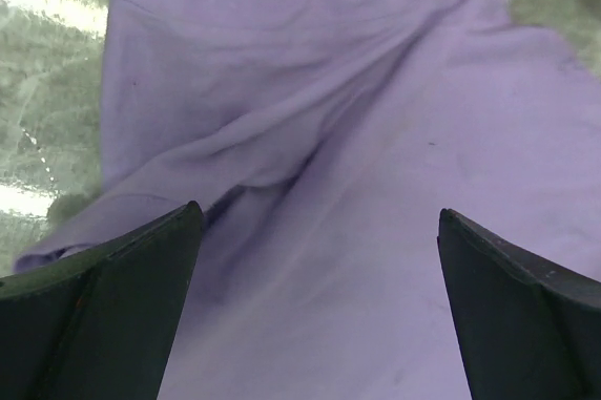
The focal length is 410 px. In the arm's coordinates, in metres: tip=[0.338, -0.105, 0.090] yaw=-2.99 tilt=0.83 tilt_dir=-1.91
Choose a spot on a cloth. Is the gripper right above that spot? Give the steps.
Cloth: at (328, 65)
Where the gripper would land: (255, 177)
Offset right in the picture ≈ 0.041 m
Offset up in the picture ≈ 0.059 m
Picture right, in the arm's axes = (cos(yaw), sin(yaw)) = (cos(-2.99), sin(-2.99)) = (-0.989, -0.151)
Picture up, in the arm's axes = (-sin(yaw), cos(yaw)) = (0.151, -0.989)
Move = offset right × picture right + offset up × picture up = 0.041 × (-0.989, -0.151) + 0.059 × (0.151, -0.989) = (-0.032, -0.065) m
Target = tip + move = (0.338, -0.105) + (-0.032, -0.065) = (0.306, -0.170) m
Length of the move = √((-0.032)² + (-0.065)²) = 0.072 m
Lined up (within 0.02 m)? 0.072 ≥ 0.02, so no
